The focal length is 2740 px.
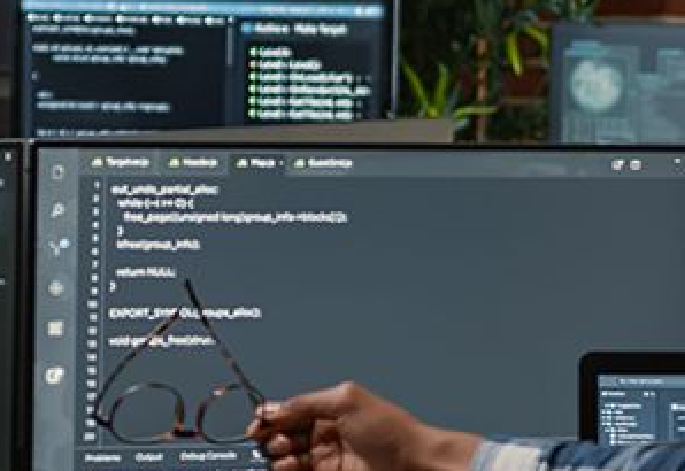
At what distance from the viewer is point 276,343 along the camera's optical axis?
2150mm

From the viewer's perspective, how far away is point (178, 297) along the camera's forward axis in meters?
2.13

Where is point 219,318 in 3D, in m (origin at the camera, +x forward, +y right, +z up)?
(2.14, -0.10, -0.06)

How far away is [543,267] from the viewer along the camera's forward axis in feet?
7.22

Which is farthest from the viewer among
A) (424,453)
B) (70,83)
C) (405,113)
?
(405,113)

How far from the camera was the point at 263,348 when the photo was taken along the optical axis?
2148mm

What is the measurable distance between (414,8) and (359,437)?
12.7ft

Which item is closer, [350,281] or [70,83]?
[350,281]

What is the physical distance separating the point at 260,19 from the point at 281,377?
7.86 ft

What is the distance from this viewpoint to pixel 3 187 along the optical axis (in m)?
2.11

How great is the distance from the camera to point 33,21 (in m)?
4.48

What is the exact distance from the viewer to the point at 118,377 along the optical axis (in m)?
2.12

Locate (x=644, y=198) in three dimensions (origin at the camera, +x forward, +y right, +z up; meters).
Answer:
(2.22, 0.24, 0.03)

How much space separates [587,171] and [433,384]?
0.70ft

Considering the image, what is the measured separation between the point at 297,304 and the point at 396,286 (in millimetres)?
81

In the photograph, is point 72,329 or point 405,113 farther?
point 405,113

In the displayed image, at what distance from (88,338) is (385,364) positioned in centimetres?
24

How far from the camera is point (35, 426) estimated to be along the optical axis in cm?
212

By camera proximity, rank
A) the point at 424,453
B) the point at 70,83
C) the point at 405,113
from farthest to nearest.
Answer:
the point at 405,113, the point at 70,83, the point at 424,453

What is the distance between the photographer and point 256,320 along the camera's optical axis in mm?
2150

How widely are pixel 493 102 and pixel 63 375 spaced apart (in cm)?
384

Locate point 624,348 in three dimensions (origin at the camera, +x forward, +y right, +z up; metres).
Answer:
(2.21, 0.23, -0.09)

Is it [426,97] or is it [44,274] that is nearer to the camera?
[44,274]
